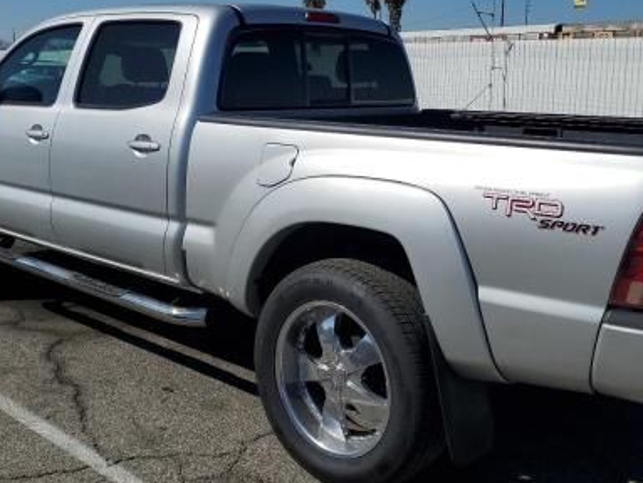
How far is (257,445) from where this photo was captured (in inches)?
152

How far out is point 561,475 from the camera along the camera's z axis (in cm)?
367

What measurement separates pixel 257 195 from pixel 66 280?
5.21ft

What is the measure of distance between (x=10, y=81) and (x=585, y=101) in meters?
13.8

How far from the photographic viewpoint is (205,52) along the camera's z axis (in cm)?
412

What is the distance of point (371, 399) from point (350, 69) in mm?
2288

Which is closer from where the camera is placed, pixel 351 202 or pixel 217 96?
pixel 351 202

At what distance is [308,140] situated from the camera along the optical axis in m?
3.50

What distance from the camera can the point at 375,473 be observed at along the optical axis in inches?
129

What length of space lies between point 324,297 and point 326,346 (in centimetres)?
24

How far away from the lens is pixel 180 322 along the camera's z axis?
13.4 ft

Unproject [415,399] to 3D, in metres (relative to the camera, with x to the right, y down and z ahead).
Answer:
(0.33, 0.56, 3.14)

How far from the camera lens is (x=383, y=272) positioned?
3277 mm

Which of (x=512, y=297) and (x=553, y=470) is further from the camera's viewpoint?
(x=553, y=470)

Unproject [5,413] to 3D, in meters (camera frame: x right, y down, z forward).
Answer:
(-1.45, 0.79, 4.12)

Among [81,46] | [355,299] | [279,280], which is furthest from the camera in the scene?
[81,46]

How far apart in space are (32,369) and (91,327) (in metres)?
0.75

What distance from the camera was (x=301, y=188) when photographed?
11.3 feet

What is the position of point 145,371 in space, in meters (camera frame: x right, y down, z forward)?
(-0.93, 0.68, 4.68)

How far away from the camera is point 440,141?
10.1 ft

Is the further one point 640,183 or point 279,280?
point 279,280

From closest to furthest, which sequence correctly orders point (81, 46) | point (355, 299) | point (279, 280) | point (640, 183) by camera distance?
point (640, 183) → point (355, 299) → point (279, 280) → point (81, 46)

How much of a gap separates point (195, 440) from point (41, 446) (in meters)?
0.64
